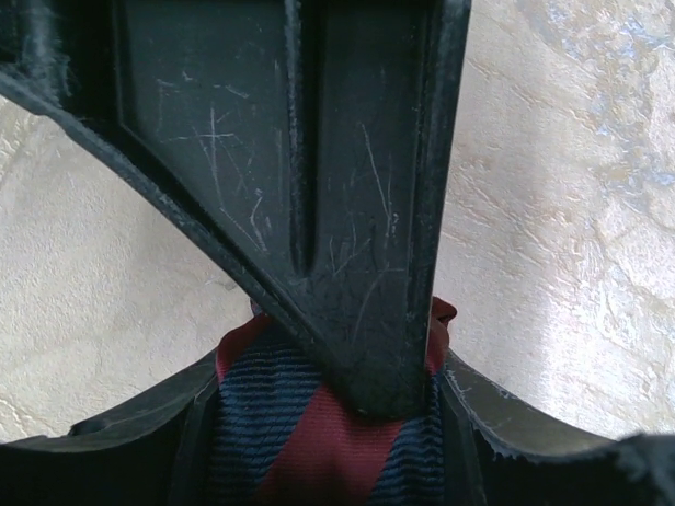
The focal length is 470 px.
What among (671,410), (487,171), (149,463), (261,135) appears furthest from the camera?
(487,171)

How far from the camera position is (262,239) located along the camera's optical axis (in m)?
0.091

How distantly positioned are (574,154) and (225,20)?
14.0 cm

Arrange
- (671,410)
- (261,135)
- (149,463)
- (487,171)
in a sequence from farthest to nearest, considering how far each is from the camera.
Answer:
(487,171) > (671,410) > (261,135) > (149,463)

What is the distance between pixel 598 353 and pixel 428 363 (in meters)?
0.079

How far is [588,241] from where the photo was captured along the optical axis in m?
0.160

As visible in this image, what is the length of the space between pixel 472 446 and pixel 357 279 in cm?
3.7

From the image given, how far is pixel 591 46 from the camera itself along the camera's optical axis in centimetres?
18.4

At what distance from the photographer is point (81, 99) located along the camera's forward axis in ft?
0.265

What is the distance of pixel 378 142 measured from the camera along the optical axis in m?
0.083

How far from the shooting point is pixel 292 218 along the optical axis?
0.290 ft

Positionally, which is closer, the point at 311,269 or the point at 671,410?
the point at 311,269

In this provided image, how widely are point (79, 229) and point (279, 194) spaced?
0.125 metres

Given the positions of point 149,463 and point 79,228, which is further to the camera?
point 79,228

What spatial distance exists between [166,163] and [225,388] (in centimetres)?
4.6

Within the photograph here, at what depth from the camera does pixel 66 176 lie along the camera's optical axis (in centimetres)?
18.8

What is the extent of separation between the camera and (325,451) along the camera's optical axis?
94 mm

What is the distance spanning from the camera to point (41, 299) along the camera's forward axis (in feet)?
0.568

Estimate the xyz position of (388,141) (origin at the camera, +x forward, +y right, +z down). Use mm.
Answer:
(83, 9, -19)

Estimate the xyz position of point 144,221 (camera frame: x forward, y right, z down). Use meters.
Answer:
(0.179, -0.071, -0.012)

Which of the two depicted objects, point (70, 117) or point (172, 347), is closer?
point (70, 117)

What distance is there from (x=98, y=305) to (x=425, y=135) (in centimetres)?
14.1

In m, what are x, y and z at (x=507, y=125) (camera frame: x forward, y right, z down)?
(0.177, 0.065, -0.049)
